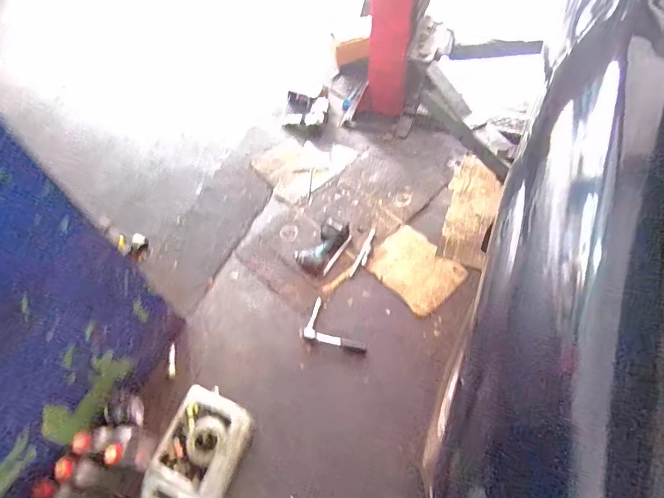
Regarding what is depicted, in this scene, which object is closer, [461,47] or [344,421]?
[344,421]

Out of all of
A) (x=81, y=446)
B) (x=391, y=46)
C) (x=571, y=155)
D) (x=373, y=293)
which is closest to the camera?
(x=571, y=155)

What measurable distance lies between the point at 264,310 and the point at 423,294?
0.655m

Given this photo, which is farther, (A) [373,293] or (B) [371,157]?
(B) [371,157]

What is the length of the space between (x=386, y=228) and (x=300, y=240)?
15.84 inches

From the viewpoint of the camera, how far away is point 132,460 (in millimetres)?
1314

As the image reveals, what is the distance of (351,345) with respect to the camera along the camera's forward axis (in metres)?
1.554

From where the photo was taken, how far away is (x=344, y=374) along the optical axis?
1.535 meters

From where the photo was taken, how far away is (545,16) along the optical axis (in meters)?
2.037

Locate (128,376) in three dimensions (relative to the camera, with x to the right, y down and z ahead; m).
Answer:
(-0.688, 0.432, 1.351)

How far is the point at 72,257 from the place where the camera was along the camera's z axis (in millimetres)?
1084

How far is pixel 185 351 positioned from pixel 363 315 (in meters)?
0.710

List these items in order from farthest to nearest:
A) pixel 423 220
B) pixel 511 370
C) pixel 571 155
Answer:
1. pixel 423 220
2. pixel 571 155
3. pixel 511 370

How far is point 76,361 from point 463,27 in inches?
91.04

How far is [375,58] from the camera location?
2.176m

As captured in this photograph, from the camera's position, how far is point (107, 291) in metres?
1.229

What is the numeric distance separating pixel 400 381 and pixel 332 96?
1.682 meters

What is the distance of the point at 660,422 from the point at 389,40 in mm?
2128

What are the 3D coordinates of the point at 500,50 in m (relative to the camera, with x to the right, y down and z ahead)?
(0.874, -1.030, 2.118)

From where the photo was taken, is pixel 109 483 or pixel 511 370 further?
pixel 109 483

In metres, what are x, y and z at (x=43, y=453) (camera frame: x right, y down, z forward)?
(-0.812, 0.577, 1.121)

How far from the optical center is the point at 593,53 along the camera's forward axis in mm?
795

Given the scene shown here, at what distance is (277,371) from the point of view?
1559mm
